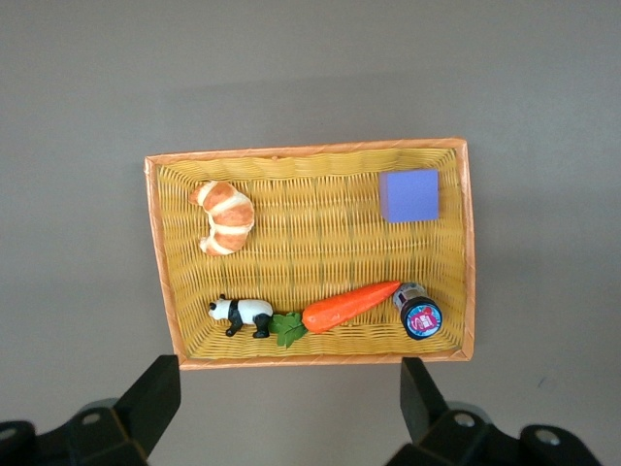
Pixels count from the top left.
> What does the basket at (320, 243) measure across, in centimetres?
27.9 cm.
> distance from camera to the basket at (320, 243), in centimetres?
53.0 cm.
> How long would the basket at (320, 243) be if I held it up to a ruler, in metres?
0.398 m.
